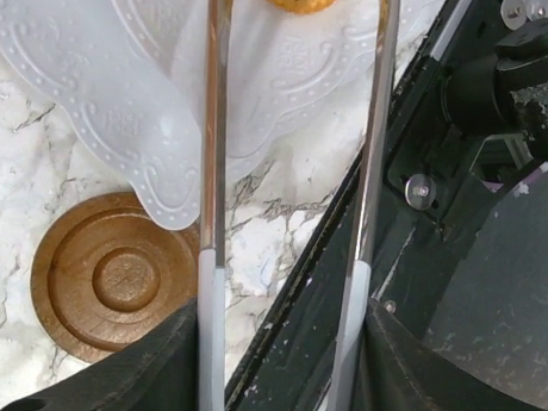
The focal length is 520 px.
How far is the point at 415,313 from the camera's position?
1.373ft

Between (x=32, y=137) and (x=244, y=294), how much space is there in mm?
165

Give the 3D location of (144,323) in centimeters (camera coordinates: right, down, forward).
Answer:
(-8.2, 7.6, 33.0)

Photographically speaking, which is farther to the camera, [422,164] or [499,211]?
[499,211]

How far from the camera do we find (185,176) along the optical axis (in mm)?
329

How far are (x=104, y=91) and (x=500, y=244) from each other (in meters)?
0.35

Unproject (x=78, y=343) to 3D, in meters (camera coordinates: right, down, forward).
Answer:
(-0.118, 0.084, 0.313)

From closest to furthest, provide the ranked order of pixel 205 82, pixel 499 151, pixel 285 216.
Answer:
pixel 205 82 → pixel 285 216 → pixel 499 151

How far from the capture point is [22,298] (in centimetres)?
31.0

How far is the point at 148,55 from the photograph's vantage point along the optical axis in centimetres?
18.7

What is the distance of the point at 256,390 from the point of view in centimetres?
36.8

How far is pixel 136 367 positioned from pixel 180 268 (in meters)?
0.24

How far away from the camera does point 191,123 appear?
0.34 metres

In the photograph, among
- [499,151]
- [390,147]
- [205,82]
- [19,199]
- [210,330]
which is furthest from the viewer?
[499,151]

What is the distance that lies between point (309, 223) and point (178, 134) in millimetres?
115

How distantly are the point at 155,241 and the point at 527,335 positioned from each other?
36.6 cm

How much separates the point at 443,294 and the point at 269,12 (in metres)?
0.30

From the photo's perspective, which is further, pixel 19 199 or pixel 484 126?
pixel 484 126

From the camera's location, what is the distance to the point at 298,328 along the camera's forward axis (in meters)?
0.38

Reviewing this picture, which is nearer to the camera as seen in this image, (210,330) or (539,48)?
(210,330)

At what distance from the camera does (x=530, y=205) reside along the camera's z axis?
0.47 meters

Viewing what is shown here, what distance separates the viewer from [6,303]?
306 mm

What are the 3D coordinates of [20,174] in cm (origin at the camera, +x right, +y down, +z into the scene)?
(-14.5, -1.7, 30.8)
